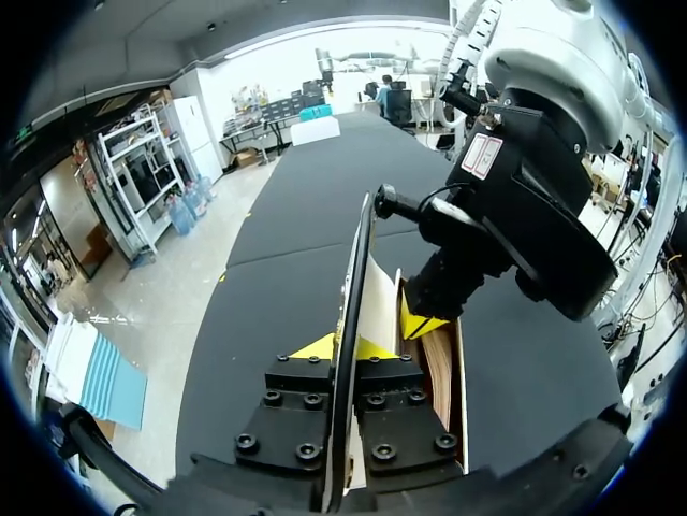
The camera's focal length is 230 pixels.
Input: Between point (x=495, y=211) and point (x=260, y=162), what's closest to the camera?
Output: Point (x=495, y=211)
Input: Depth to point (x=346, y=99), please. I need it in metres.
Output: 4.26 m
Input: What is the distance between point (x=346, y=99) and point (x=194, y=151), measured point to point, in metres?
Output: 3.40 m
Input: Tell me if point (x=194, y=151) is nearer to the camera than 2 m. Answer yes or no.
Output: No
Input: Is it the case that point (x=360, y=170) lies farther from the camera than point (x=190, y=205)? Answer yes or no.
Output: No
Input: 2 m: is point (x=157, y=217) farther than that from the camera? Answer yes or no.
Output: Yes
